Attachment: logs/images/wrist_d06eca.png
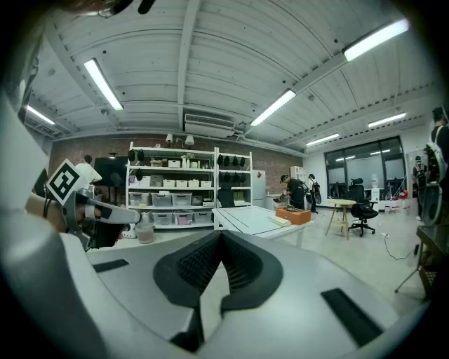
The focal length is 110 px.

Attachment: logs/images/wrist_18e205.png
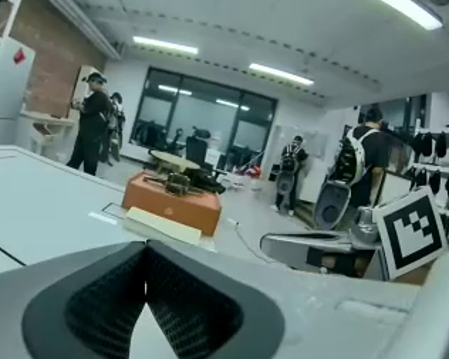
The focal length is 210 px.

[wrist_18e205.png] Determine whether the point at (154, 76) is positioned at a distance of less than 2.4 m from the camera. no
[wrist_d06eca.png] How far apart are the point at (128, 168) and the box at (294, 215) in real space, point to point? 2.94 m
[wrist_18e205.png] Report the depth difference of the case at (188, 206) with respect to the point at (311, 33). I'd say -2.30 m.
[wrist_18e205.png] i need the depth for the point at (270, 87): Approximately 4.89 m.
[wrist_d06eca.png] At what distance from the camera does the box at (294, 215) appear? Roughly 0.63 m.
